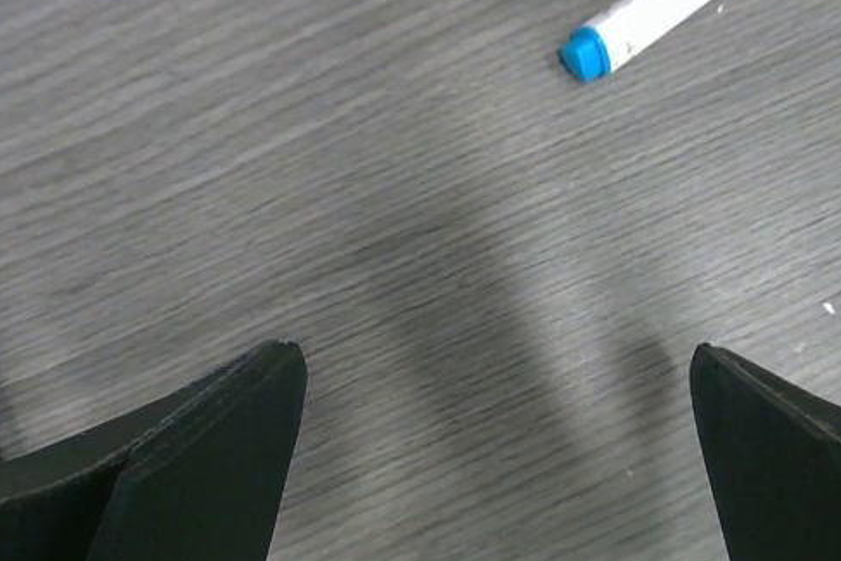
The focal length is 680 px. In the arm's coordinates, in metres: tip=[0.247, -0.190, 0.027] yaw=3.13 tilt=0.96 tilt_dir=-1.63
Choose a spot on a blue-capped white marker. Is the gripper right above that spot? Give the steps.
Blue-capped white marker: at (601, 45)
Going straight down, the gripper lands at: (494, 363)
Offset right in the image ≈ 0.024 m
Offset up in the image ≈ 0.071 m
Image right, in the arm's axes = (cos(yaw), sin(yaw)) = (cos(3.13), sin(3.13)) = (-1.000, 0.012)
Image up, in the arm's axes = (-sin(yaw), cos(yaw)) = (-0.012, -1.000)
Move = offset right × image right + offset up × image up = 0.024 × (-1.000, 0.012) + 0.071 × (-0.012, -1.000) = (-0.025, -0.071) m
Target = tip + move = (0.247, -0.190) + (-0.025, -0.071) = (0.222, -0.261) m
Length of the move = √((-0.025)² + (-0.071)²) = 0.075 m
Lined up (within 0.02 m)? 0.075 ≥ 0.02, so no
